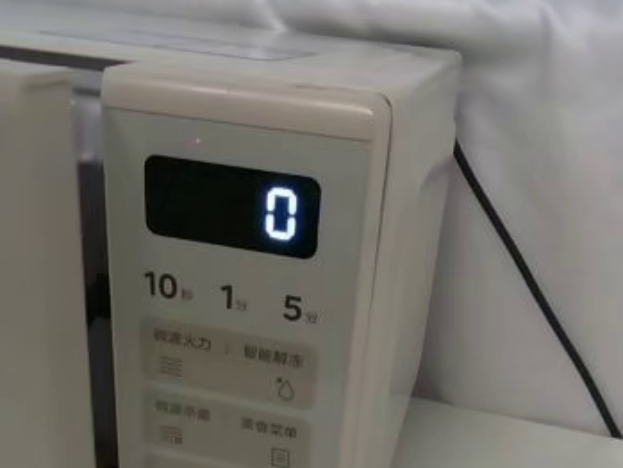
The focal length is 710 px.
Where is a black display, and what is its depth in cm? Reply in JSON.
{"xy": [207, 202], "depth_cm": 20.3}
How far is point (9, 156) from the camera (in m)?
0.17
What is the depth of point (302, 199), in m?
0.20
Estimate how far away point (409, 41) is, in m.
0.44
